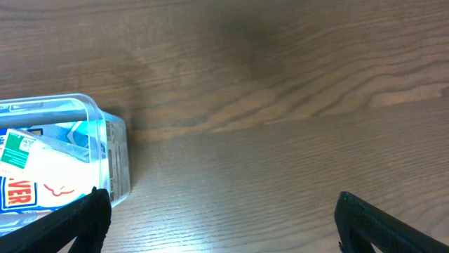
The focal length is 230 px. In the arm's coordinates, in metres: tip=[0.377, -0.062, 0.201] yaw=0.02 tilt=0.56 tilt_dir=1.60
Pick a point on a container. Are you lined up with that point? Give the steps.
Container: at (64, 118)
Where the gripper would land: (223, 172)
Error right in the image ~ -0.193 m
Error up in the image ~ 0.065 m
Image right, in the arm's axes = (cos(yaw), sin(yaw)) = (cos(0.02), sin(0.02)) = (1.000, 0.020)
Image up, in the arm's axes = (-sin(yaw), cos(yaw)) = (-0.020, 1.000)
Move = error right * image right + error up * image up = -0.193 * (1.000, 0.020) + 0.065 * (-0.020, 1.000) = (-0.194, 0.061) m
Target = tip + move = (0.377, -0.062) + (-0.194, 0.061) = (0.183, -0.001) m
Distance to move = sqrt((-0.194)**2 + 0.061**2) = 0.203 m
Lined up (within 0.02 m)? 0.203 >= 0.02, so no
